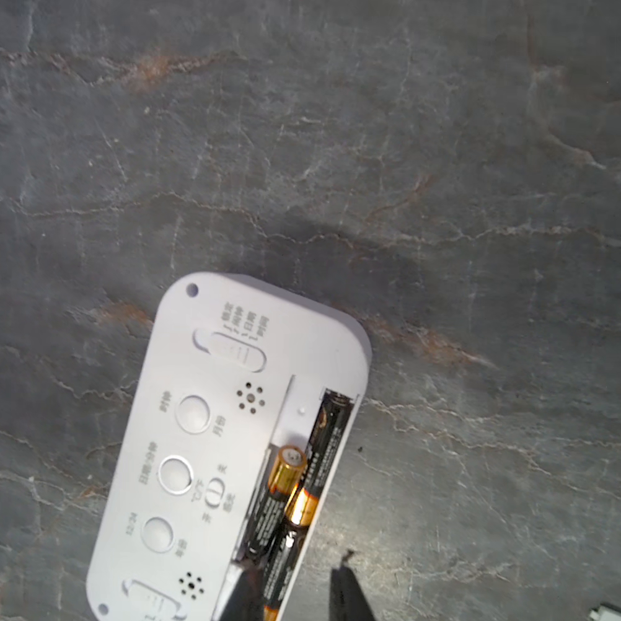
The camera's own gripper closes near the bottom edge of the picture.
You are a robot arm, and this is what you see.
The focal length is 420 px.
In the end effector's own frame, reaching the seated battery at (x=329, y=427) takes a move of 0.5 in to the right, 0.3 in up and 2.0 in forward.
The sideways correction needed to align the end effector with the loose battery at (x=278, y=496) is 0.2 in to the left.
The depth at the loose battery at (x=278, y=496) is 5.6 in.
